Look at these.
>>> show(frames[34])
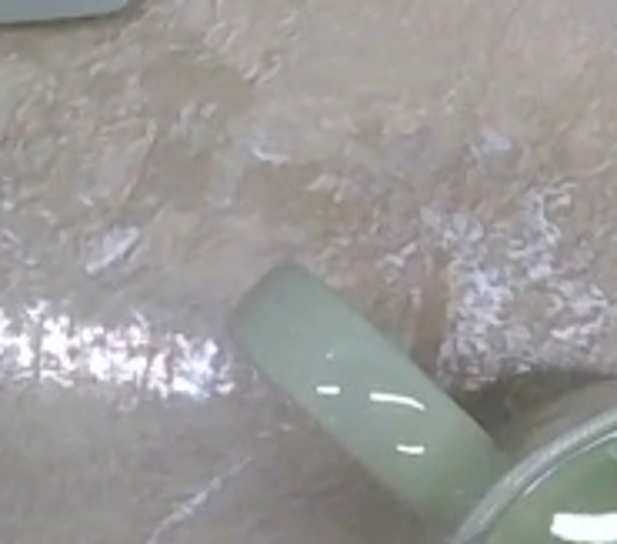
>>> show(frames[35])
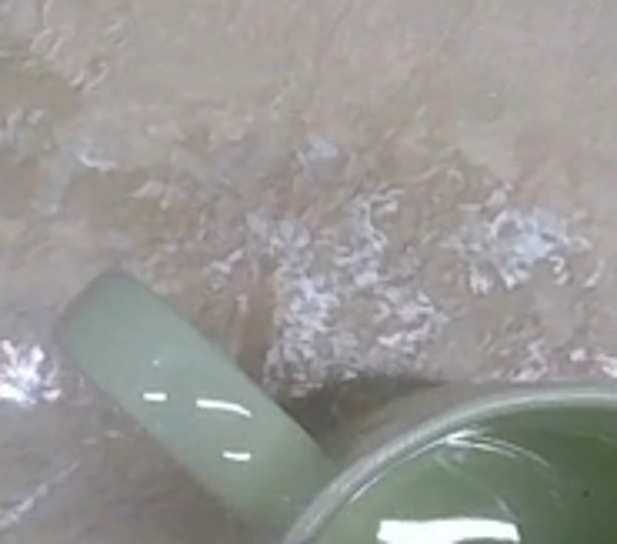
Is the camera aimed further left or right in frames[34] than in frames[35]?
left

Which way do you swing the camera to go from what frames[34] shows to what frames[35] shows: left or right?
right

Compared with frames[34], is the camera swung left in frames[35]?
no

